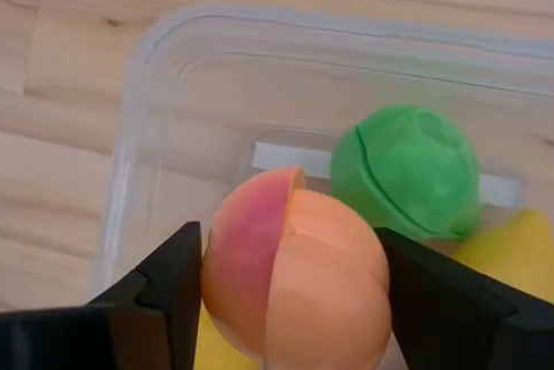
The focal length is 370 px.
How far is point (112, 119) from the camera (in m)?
0.187
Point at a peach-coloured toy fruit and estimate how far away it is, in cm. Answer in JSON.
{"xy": [295, 272], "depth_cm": 7.5}
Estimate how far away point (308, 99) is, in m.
0.169
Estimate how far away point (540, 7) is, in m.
0.151
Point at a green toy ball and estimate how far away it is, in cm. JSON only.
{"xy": [406, 173], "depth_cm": 12.4}
